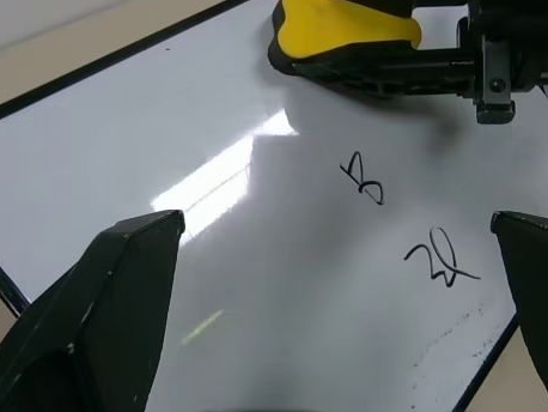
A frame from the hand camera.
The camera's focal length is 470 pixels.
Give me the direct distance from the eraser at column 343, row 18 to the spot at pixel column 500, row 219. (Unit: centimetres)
12.3 cm

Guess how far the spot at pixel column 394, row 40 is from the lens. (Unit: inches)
7.3 in

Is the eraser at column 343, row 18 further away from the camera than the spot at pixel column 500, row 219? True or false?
true

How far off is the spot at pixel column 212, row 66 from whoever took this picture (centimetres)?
19.0 cm

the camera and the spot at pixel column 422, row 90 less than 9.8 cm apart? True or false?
false

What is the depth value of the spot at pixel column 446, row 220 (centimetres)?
20.5 cm

